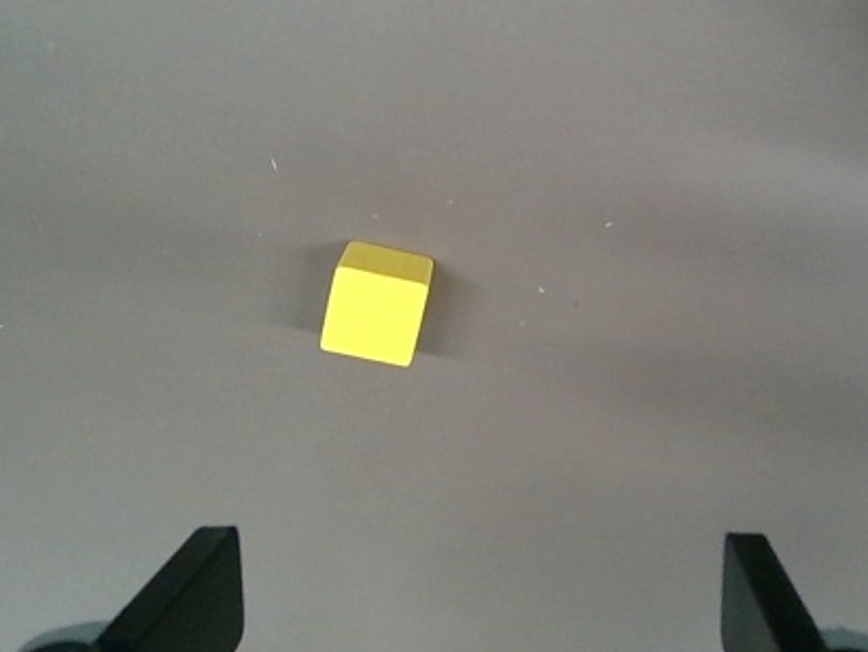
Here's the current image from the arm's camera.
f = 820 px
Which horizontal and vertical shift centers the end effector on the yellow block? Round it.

Left by 7 cm, up by 1 cm.

